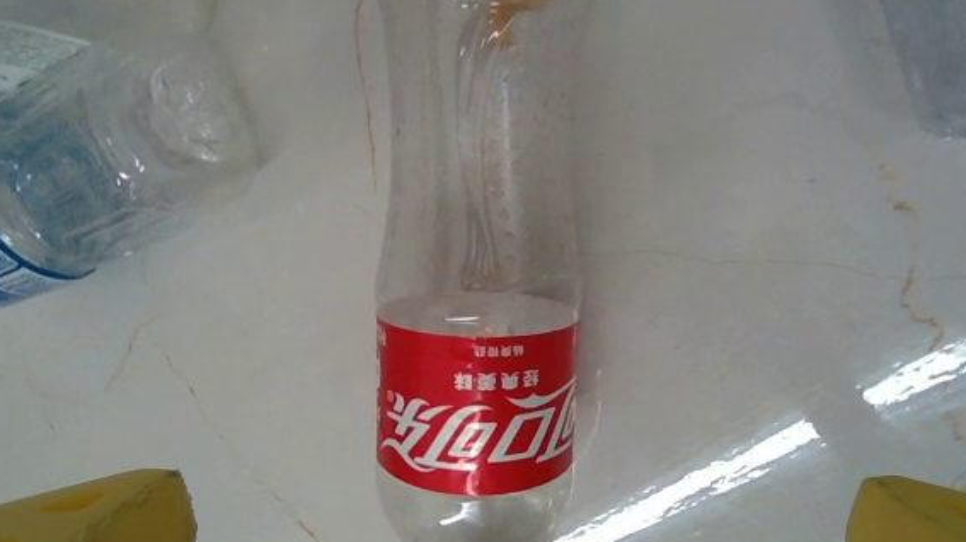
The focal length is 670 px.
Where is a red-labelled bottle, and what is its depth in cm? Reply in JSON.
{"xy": [477, 370], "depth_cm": 17.9}
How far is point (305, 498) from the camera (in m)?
0.27
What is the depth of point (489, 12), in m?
0.22
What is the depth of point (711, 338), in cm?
22.1
